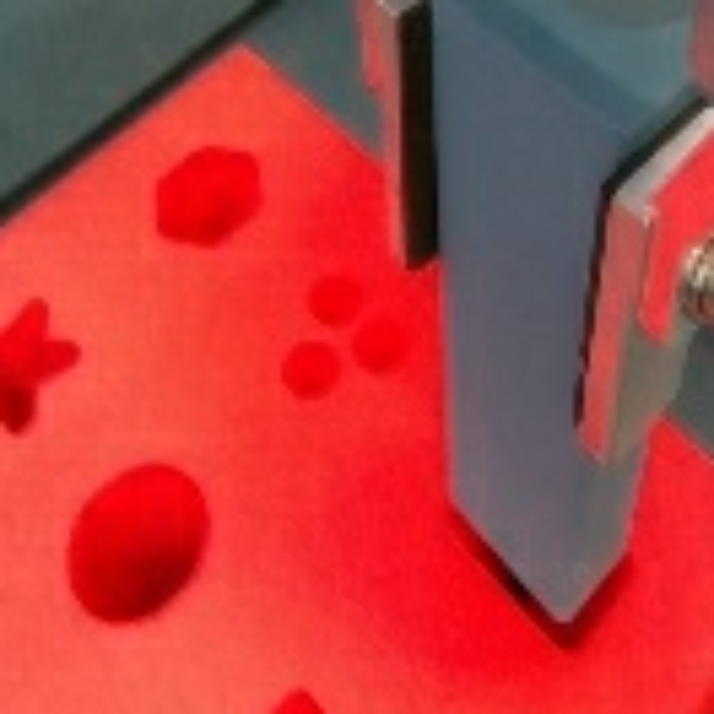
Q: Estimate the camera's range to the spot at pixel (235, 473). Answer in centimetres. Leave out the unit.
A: 22.7
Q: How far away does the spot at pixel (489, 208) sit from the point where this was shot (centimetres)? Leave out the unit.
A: 14.6
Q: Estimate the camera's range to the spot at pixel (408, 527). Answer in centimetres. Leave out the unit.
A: 21.0
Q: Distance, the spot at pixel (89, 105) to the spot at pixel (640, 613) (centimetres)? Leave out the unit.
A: 28.8
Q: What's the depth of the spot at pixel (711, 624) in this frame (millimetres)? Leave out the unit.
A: 184
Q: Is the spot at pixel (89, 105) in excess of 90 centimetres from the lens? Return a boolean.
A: False
